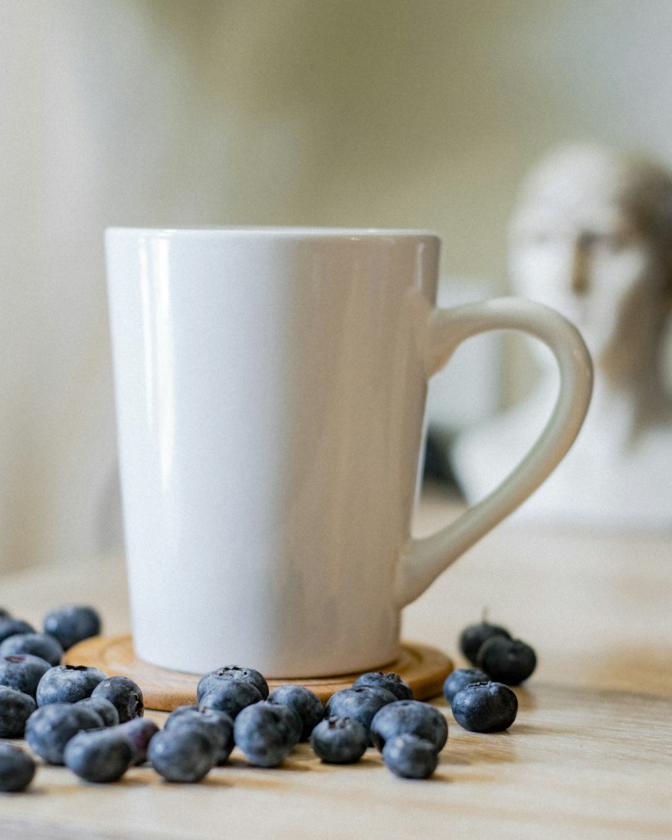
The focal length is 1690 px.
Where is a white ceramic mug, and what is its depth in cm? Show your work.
Position in the image: (294, 439)
Edges: (244, 664), (338, 231)
Apparent span = sqrt((338 - 244)^2 + (664 - 231)^2) = 443 px
True span ≈ 11.5 cm
Depth = focal length * true span / apparent span = 1690 * 11.5 / 443 = 43.9 cm
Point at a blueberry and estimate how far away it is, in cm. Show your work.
Position in the image: (409, 723)
Edges: (371, 722), (447, 724)
Apparent span = sqrt((447 - 371)^2 + (724 - 722)^2) = 76 px
True span ≈ 1.7 cm
Depth = focal length * true span / apparent span = 1690 * 1.7 / 76 = 37.8 cm
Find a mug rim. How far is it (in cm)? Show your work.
Position in the image: (271, 232)
Edges: (105, 230), (440, 235)
Apparent span = sqrt((440 - 105)^2 + (235 - 230)^2) = 335 px
True span ≈ 8.5 cm
Depth = focal length * true span / apparent span = 1690 * 8.5 / 335 = 42.9 cm
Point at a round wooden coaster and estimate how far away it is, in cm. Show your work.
Position in the image: (185, 685)
Edges: (67, 662), (447, 675)
Apparent span = sqrt((447 - 67)^2 + (675 - 662)^2) = 380 px
True span ≈ 10.1 cm
Depth = focal length * true span / apparent span = 1690 * 10.1 / 380 = 44.9 cm
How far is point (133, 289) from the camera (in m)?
0.438
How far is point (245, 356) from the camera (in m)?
0.426
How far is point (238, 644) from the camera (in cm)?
43.9
